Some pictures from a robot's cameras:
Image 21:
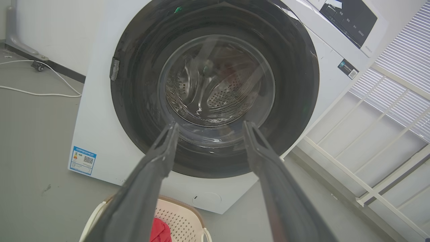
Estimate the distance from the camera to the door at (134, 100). 404 mm
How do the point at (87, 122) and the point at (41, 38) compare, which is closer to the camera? The point at (87, 122)
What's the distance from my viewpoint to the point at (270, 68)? 395 mm
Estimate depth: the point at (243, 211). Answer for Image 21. 830 mm
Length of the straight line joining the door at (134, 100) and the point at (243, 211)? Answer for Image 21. 757 mm
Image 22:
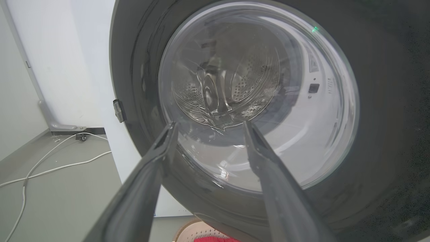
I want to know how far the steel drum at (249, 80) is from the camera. 421 mm
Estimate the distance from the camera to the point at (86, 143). 1006 mm
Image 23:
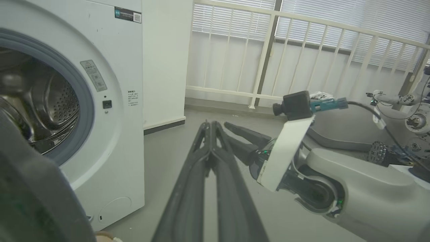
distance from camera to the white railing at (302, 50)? 1375 mm
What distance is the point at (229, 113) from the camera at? 1781 mm
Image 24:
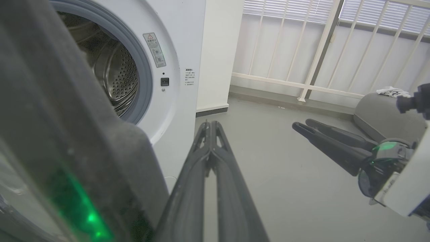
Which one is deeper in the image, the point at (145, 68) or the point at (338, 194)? The point at (338, 194)
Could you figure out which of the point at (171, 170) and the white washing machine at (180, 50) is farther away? The point at (171, 170)
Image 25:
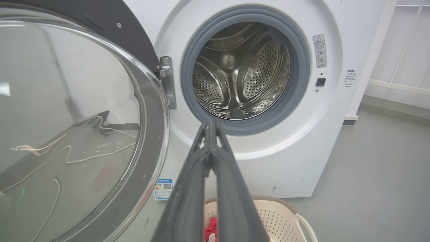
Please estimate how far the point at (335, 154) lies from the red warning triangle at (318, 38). 776 mm
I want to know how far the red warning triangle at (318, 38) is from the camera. 397 mm
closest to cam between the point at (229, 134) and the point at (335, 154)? The point at (229, 134)
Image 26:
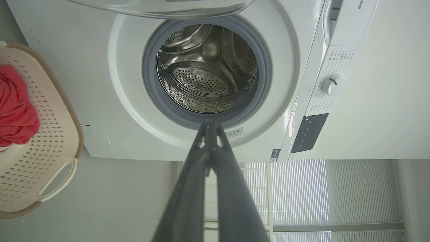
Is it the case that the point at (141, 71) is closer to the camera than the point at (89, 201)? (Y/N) Y
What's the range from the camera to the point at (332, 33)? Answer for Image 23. 1296 mm
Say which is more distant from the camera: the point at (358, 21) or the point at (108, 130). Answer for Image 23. The point at (358, 21)
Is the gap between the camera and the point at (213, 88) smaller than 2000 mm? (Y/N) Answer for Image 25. Y
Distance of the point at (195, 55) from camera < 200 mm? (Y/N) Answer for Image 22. N
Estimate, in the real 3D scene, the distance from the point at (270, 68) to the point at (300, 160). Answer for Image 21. 1674 mm
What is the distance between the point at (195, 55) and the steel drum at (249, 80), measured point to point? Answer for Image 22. 148 mm
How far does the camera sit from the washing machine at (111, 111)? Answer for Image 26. 501 mm
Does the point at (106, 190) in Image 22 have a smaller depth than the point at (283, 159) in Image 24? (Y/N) Y
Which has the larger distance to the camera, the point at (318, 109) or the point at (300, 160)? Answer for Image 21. The point at (300, 160)
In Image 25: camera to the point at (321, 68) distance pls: 431 mm
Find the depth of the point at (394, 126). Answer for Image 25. 1173 mm
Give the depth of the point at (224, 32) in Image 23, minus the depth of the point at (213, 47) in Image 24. 229 mm
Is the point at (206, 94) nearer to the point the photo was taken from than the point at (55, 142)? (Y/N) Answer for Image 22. Y
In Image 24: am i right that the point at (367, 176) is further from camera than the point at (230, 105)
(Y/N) N
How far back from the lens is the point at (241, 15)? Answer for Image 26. 370 mm
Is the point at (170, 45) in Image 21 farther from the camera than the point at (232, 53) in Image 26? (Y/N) N
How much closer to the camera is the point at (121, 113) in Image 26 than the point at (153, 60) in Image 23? 588 mm
